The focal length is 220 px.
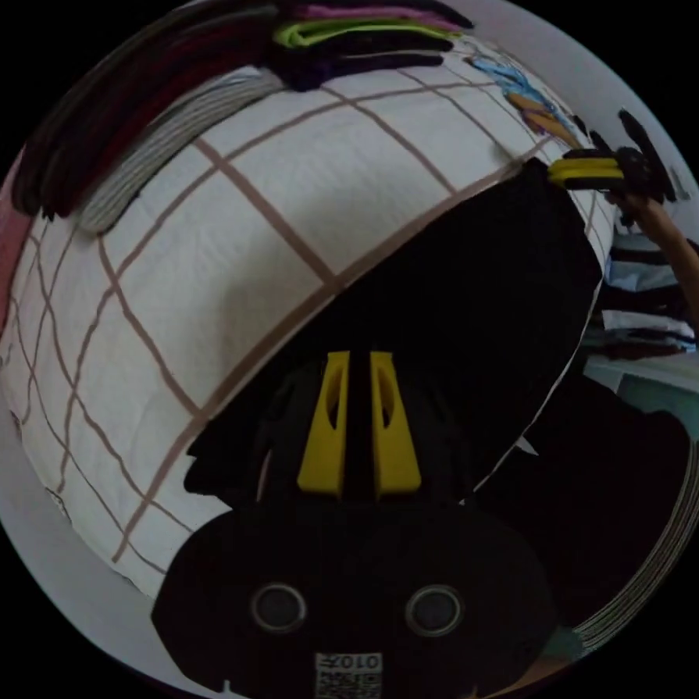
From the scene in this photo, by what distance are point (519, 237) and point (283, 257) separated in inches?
12.74

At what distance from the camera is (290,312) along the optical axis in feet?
0.725

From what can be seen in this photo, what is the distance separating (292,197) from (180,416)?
0.956 ft

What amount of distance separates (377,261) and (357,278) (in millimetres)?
31

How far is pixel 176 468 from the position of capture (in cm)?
21.3

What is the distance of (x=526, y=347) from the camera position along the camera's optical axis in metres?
0.242

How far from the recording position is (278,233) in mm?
214

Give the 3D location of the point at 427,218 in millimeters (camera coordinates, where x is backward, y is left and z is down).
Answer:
(-232, -96, -162)

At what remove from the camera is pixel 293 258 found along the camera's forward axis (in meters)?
0.218

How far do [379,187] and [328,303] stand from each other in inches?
6.36

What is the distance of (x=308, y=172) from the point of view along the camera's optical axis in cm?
21.2

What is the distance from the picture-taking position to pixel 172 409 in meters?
0.209

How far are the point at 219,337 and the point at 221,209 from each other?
0.154 m

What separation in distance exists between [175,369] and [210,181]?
0.789 ft

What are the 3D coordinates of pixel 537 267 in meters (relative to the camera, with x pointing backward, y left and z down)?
(-0.238, -0.278, -0.124)

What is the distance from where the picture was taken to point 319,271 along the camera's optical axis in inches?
8.74

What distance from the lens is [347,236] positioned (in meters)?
0.223

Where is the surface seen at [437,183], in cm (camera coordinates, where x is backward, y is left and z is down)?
(-23.2, -11.8, -22.4)
